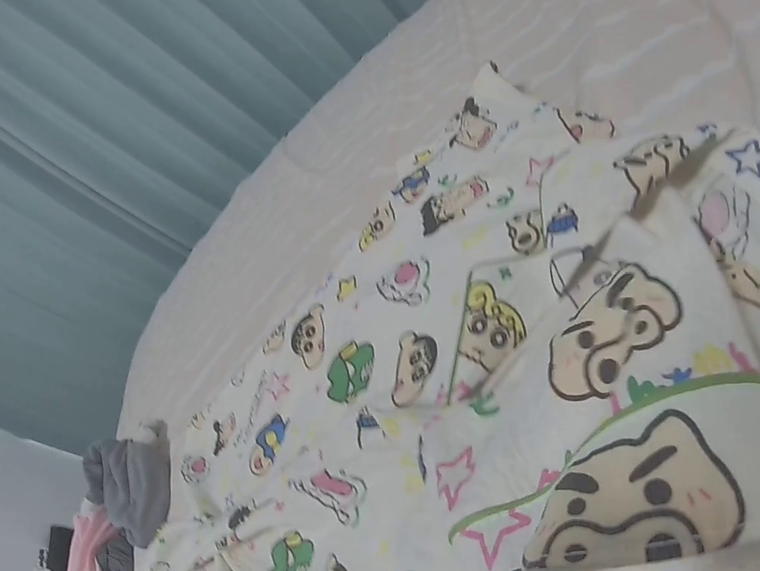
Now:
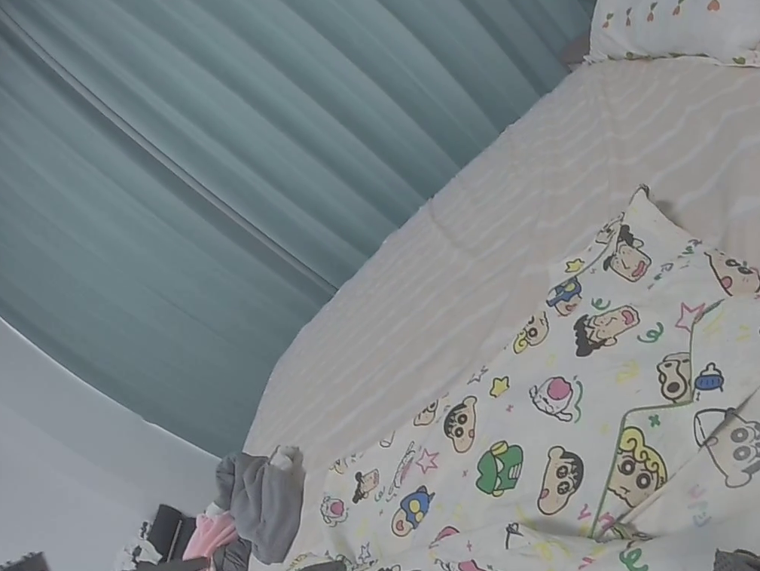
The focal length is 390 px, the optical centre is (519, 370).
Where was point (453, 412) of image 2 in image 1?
[300, 326]
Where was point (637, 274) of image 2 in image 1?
[483, 141]
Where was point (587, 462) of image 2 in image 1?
[440, 340]
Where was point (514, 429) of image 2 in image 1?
[362, 327]
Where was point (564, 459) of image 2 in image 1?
[416, 344]
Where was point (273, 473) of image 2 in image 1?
[136, 449]
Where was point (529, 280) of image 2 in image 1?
[378, 182]
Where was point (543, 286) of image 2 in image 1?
[391, 182]
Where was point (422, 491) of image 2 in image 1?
[276, 420]
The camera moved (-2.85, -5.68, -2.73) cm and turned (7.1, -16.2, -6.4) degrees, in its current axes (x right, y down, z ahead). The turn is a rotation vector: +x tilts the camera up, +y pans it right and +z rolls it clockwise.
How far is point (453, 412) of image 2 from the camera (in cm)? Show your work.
In image 1: (300, 326)
Lens distortion: too large to triangulate
Depth ≈ 39.6 cm
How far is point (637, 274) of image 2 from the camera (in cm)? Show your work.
In image 1: (483, 141)
Lens distortion: too large to triangulate
Depth ≈ 30.6 cm
